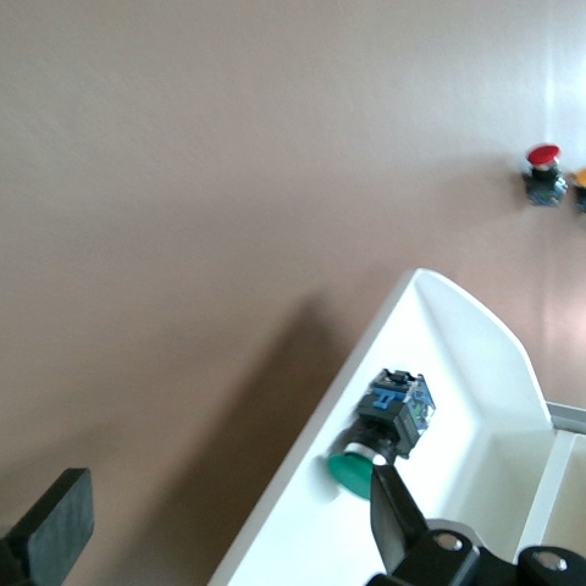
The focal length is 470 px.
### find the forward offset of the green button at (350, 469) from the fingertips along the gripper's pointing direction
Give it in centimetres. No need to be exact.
Approximately 10 cm.

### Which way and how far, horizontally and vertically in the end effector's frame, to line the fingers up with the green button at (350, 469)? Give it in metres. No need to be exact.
Right: 0.06 m / down: 0.04 m.

